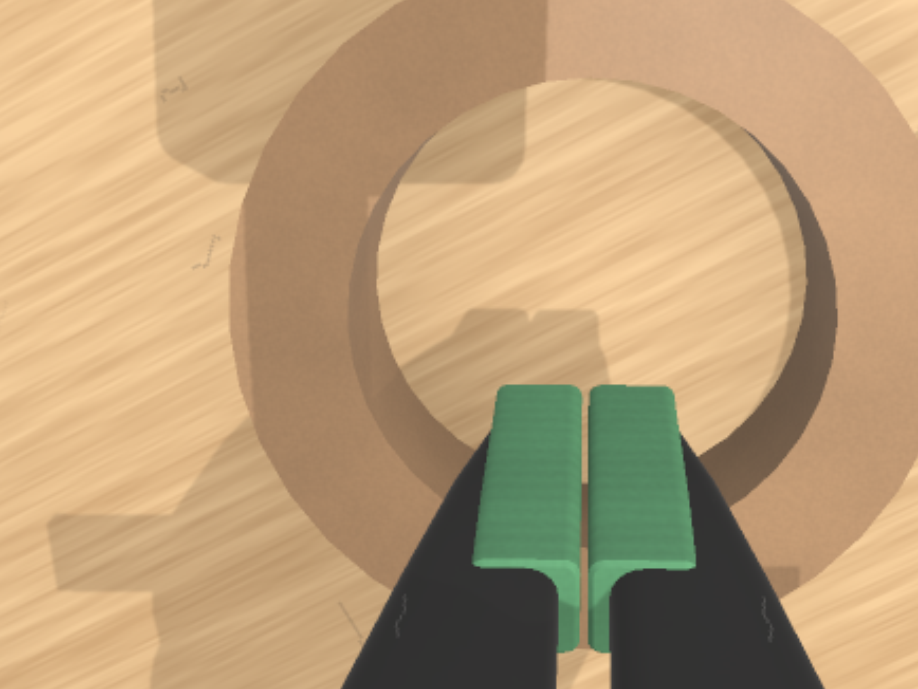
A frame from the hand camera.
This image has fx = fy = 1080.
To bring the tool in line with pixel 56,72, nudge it left.
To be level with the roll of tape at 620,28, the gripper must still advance 3.9 centimeters.
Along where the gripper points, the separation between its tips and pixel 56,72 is 6.1 centimeters.
